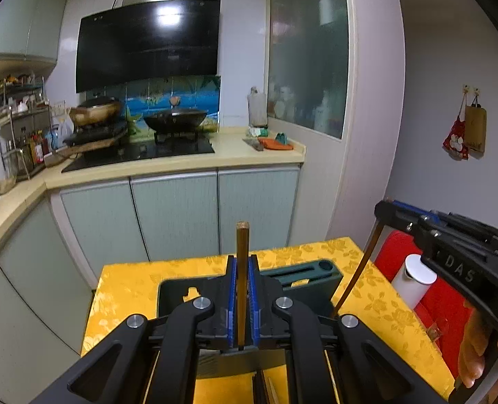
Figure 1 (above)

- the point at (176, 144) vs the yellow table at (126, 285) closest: the yellow table at (126, 285)
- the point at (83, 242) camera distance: 78.8 centimeters
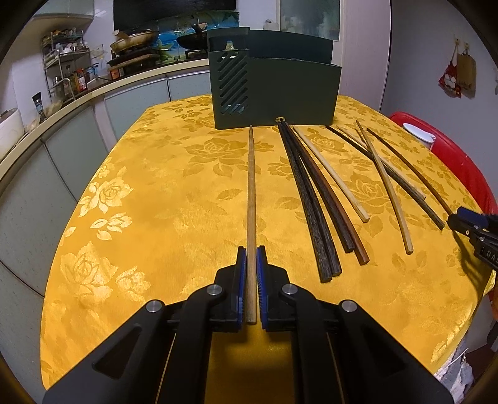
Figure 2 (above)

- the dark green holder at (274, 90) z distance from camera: 24.9 centimeters
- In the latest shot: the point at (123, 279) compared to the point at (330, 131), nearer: the point at (123, 279)
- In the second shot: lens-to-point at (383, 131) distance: 31.3 centimeters
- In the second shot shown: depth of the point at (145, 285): 11.3 centimeters
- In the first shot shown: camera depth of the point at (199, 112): 91.0 centimeters
